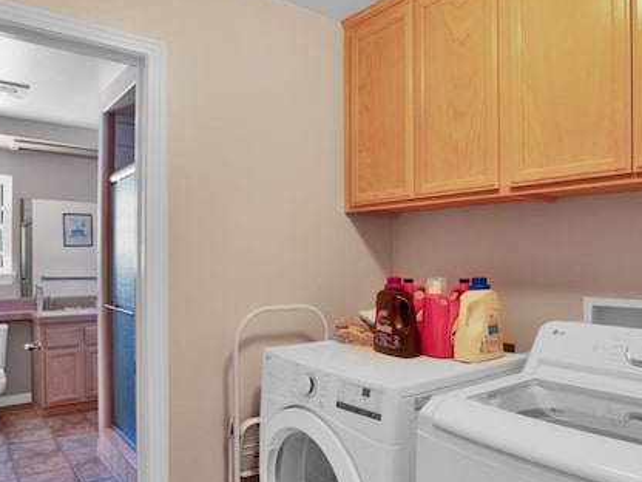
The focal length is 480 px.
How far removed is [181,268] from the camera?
1772mm

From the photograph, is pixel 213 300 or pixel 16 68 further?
pixel 16 68

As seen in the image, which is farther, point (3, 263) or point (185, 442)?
point (3, 263)

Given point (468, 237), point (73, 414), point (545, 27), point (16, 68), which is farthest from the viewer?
point (73, 414)

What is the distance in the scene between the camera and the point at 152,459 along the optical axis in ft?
5.50

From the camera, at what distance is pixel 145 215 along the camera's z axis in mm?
1715

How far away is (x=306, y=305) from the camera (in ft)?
6.85

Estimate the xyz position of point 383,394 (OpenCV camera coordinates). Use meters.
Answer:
(0.17, 0.42, 1.32)

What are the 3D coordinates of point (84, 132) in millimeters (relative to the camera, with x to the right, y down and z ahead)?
(-2077, -949, 4177)

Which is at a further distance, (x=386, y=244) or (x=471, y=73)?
(x=386, y=244)

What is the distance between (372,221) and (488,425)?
143 cm

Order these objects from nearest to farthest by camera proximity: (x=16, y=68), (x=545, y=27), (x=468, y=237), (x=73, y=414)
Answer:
(x=545, y=27) < (x=468, y=237) < (x=16, y=68) < (x=73, y=414)

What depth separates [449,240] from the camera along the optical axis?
7.29 ft

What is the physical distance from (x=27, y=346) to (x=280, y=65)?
342 centimetres

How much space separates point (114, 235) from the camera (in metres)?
3.08

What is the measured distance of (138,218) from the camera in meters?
1.78

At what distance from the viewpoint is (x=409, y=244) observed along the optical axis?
240 centimetres

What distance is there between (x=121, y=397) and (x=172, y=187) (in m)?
1.81

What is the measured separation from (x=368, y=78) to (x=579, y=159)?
100 centimetres

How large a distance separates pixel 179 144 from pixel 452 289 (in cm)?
121

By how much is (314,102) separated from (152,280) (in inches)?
42.2

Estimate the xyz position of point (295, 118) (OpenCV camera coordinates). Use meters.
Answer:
(-0.11, -0.53, 2.13)

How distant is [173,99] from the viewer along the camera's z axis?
1779mm
